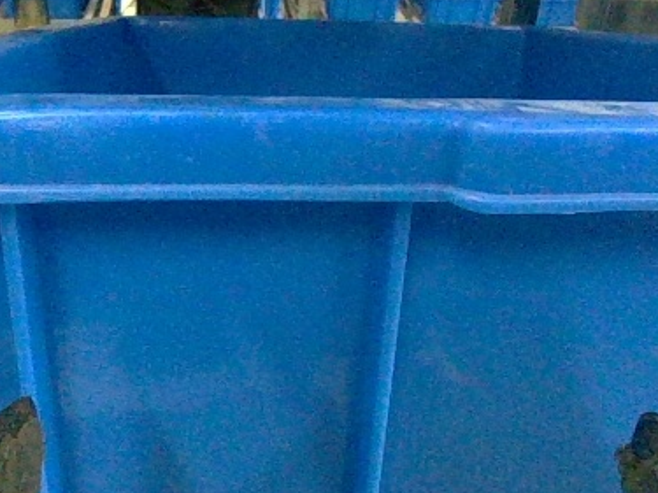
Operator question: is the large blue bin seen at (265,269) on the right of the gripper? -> nope
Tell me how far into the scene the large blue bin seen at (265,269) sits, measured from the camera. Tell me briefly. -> It's about 0.144 m away.
